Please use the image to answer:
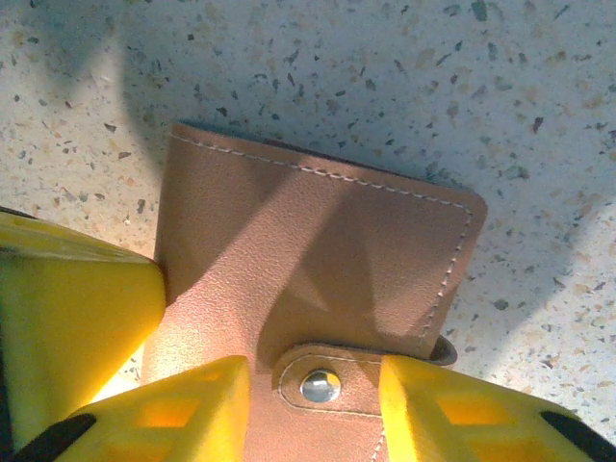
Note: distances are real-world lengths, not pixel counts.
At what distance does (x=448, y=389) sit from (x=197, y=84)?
3.50 inches

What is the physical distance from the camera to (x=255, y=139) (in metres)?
0.096

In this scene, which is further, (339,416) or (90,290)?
(339,416)

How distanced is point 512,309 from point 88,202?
0.123 metres

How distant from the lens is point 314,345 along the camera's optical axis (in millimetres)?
90

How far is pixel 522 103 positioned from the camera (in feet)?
0.288

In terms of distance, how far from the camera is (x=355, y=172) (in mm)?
79

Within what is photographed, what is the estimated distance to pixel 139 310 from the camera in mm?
80

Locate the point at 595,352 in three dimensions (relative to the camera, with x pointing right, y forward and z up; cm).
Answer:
(8.2, 10.6, -3.4)

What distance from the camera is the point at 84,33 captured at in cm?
9.2

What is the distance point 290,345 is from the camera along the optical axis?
0.093 meters

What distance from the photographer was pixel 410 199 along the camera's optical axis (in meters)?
0.080

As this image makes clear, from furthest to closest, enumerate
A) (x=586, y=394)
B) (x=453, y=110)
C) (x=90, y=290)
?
(x=586, y=394) → (x=453, y=110) → (x=90, y=290)

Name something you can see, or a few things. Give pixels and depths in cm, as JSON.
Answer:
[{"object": "speckled table", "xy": [539, 115], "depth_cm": 8.8}, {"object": "card holder", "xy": [318, 261], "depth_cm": 8.5}]

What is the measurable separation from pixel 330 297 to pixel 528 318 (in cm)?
6.0

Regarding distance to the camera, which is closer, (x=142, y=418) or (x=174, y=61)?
(x=142, y=418)

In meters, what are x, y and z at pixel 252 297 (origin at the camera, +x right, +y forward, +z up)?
(-0.014, 0.090, -0.015)
